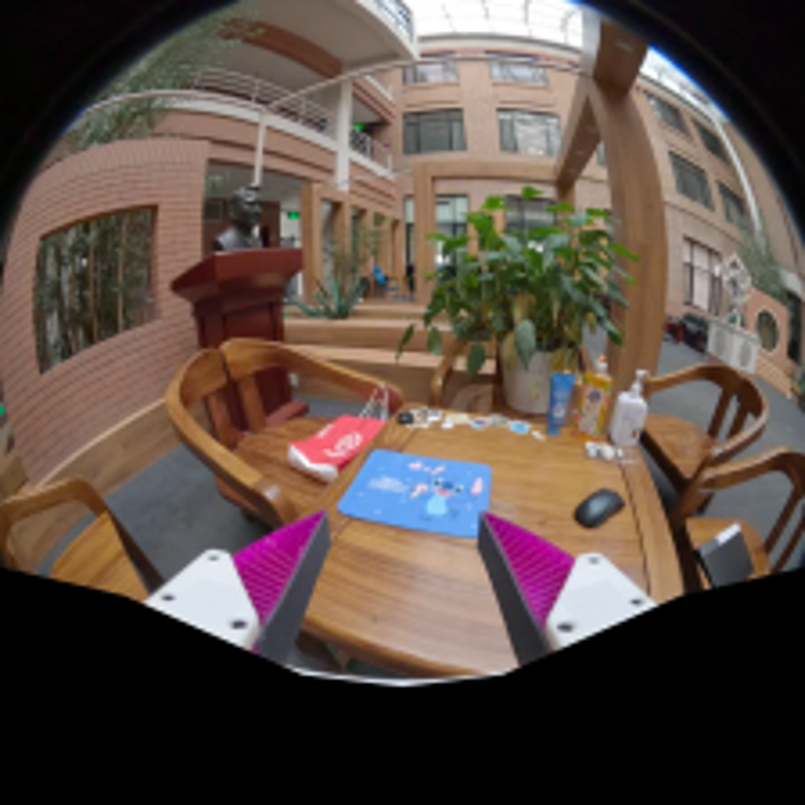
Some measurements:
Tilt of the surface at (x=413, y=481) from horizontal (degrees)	1 degree
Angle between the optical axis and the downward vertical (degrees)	65 degrees
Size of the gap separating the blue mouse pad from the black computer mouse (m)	0.166 m
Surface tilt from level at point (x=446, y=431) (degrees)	0 degrees
